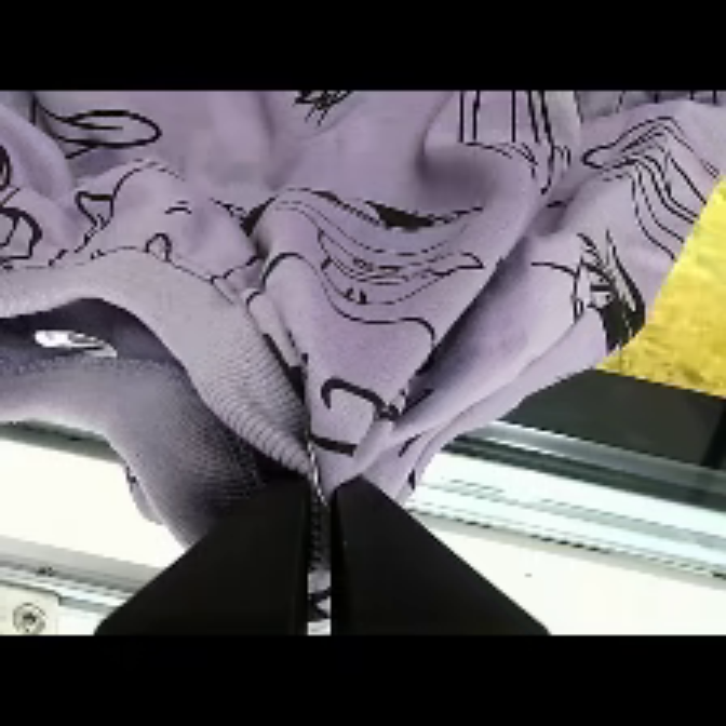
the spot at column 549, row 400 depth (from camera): 0.41 meters
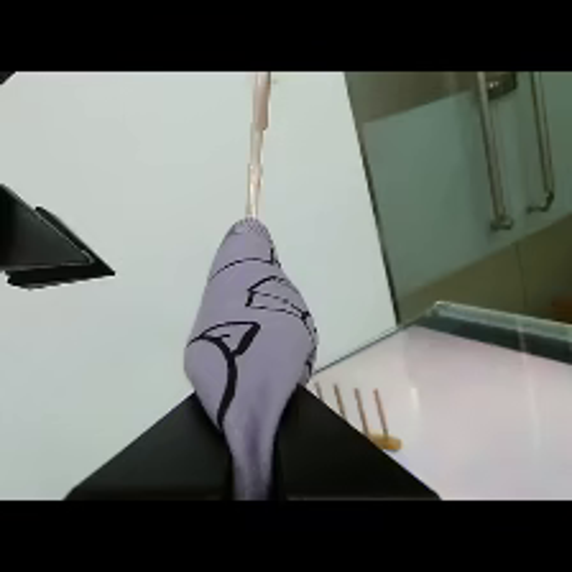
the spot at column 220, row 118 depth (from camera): 1.13 meters
